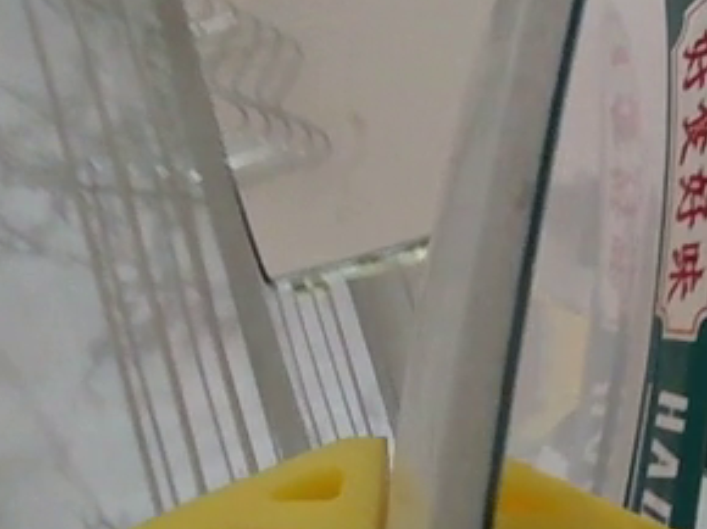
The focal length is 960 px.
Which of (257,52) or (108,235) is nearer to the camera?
(108,235)

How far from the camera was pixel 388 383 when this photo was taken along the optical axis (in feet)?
2.768

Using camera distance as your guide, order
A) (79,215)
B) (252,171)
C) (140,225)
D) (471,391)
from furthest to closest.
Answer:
(252,171)
(140,225)
(79,215)
(471,391)

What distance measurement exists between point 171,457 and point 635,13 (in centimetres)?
40.0

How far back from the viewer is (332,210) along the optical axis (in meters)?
0.601

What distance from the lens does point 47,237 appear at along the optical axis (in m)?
0.464

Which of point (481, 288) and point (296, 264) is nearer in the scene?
point (481, 288)

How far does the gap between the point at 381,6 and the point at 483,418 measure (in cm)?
58.5

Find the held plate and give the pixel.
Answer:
[598, 179]

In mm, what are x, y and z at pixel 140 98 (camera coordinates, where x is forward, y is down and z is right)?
(584, -102, -129)

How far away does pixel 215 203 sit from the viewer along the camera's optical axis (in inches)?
15.72

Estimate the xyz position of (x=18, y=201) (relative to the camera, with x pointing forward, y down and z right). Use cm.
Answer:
(45.0, -3.0, -15.5)

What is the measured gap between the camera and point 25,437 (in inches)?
16.13

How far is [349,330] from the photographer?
2.611 ft

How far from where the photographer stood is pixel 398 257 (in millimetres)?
617

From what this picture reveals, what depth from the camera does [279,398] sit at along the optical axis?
396 mm

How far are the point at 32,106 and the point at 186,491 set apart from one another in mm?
211
